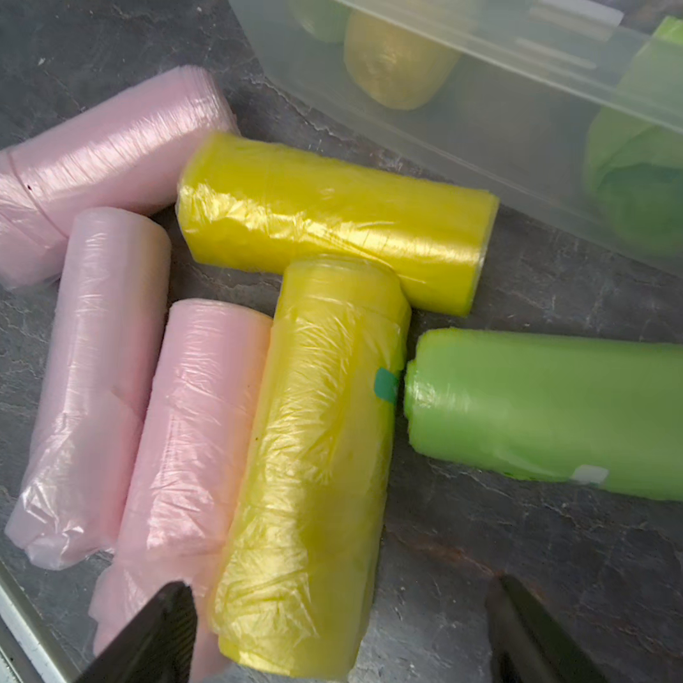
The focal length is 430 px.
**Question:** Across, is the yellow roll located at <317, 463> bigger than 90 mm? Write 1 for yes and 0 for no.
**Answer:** 0

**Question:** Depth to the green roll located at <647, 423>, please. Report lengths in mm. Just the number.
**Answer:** 141

